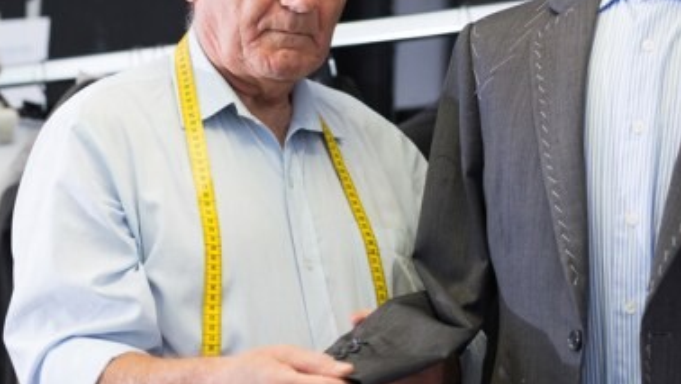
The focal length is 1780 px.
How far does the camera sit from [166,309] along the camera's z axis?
223 cm

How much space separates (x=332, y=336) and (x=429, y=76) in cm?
153

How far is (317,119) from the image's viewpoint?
2.46m

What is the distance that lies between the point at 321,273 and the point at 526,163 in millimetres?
322

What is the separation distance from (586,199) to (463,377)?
0.34 metres

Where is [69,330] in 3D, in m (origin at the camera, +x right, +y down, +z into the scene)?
(-0.33, 0.17, 2.16)

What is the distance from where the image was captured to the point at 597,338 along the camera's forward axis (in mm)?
2133

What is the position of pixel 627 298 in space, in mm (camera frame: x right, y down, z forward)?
(342, 127, 2112)

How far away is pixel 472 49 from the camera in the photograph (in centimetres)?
237

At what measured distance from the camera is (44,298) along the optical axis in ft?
7.17

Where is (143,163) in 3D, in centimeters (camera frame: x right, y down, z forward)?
(-25, -4, 228)

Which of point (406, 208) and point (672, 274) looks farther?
point (406, 208)

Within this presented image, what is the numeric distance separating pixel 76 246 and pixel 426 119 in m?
0.92

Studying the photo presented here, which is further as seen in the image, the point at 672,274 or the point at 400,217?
the point at 400,217

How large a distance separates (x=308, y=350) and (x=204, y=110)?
15.8 inches

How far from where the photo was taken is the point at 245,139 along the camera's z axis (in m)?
2.38

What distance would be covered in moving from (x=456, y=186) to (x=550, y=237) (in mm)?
220

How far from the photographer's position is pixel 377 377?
2.06 metres

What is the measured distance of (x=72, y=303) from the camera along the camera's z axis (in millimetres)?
2164

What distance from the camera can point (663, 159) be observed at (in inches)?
83.5
